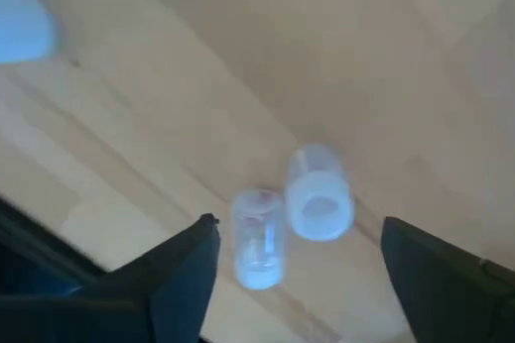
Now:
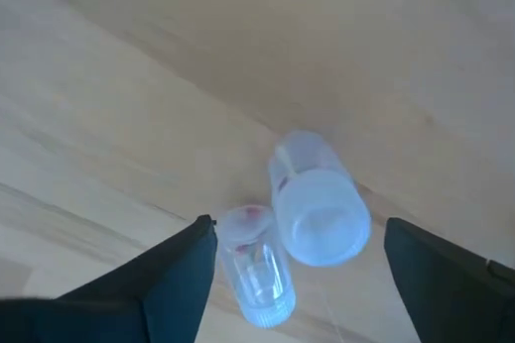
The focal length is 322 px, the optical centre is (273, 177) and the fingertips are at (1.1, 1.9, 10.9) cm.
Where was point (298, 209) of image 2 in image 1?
[304, 197]
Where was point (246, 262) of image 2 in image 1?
[250, 234]
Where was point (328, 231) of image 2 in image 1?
[322, 213]
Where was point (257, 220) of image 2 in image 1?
[267, 201]
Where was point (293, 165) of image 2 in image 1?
[307, 166]
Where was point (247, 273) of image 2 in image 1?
[249, 244]
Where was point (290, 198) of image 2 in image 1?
[299, 188]
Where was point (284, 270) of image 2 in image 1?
[280, 243]
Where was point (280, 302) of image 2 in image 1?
[270, 270]
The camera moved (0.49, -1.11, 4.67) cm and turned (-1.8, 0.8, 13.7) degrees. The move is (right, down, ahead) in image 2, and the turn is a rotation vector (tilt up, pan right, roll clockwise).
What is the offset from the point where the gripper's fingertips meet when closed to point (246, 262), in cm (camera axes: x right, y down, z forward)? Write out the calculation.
Match in image 1: (250, 234)
Lens distortion: small
Corrected for the turn = (250, 234) rotated by (1.8, -0.8, -13.7) degrees = (259, 228)
Shift in y = 228 - 262 = -34 px
Pixels from centre = 228 - 177 = 51 px
Depth = (focal length * move down - pixels from centre * move ahead) / shift = (322 * (-1.11) - 51 * 4.67) / (-34) = (-357.42 - 238.17) / (-34) = -595.59 / (-34) = 17.5 cm
Right of the camera = (x - centre x) * depth / focal length = (246 - 273) * 17.5 / 322 = -1.5 cm
Down from the camera = (y - centre y) * depth / focal length = (262 - 177) * 17.5 / 322 = 4.6 cm
From the fingertips = (right, down, depth) - fingertips = (-1.5, 4.6, 17.5) - (1.1, 1.9, 10.9) = (-2.6, 2.7, 6.6) cm
Between the fingers? no
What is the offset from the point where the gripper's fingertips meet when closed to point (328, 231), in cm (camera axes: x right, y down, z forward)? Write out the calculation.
Match in image 1: (322, 213)
Lens distortion: small
Corrected for the turn = (322, 213) rotated by (1.8, -0.8, -13.7) degrees = (323, 191)
Shift in y = 191 - 231 = -40 px
Pixels from centre = 191 - 177 = 14 px
Depth = (focal length * move down - pixels from centre * move ahead) / shift = (322 * (-1.11) - 14 * 4.67) / (-40) = (-357.42 - 65.38) / (-40) = -422.8 / (-40) = 10.6 cm
Right of the camera = (x - centre x) * depth / focal length = (328 - 273) * 10.6 / 322 = 1.8 cm
Down from the camera = (y - centre y) * depth / focal length = (231 - 177) * 10.6 / 322 = 1.8 cm
From the fingertips = (right, down, depth) - fingertips = (1.8, 1.8, 10.6) - (1.1, 1.9, 10.9) = (0.7, -0.1, -0.3) cm
Between the fingers? yes
